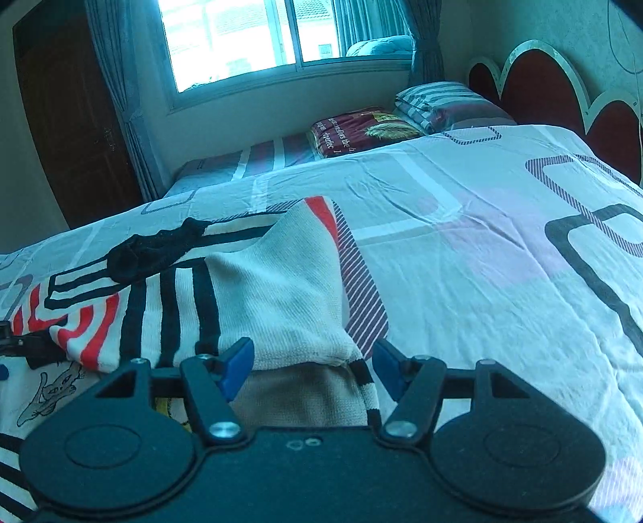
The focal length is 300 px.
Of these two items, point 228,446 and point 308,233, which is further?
point 308,233

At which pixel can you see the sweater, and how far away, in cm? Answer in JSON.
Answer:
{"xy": [281, 290], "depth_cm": 22.2}

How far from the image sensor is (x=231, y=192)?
1.484 feet

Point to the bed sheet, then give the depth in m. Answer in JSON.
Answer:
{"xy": [482, 262], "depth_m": 0.244}

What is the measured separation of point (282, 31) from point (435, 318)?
212.2cm

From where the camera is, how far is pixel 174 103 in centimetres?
155.2

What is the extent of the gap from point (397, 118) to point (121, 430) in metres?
1.633

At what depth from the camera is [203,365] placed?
3.51 inches

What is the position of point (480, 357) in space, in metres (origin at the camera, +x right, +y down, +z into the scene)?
(0.112, 0.055, 0.176)

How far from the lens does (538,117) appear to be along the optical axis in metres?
1.056

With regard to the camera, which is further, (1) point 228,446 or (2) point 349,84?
(2) point 349,84

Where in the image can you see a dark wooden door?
(72,121)

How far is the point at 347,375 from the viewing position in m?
0.178

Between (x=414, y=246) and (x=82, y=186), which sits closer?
(x=414, y=246)

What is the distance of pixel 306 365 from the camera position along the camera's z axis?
0.611 feet

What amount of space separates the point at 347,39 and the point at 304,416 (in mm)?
3206

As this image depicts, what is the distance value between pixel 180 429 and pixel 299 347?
4.75 inches

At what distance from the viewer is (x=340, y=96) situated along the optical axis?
5.431 feet

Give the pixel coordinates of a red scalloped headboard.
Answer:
[563, 93]

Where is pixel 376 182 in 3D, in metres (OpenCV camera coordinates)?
(0.083, -0.130, 0.396)

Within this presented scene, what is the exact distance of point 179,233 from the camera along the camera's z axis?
35.7 cm
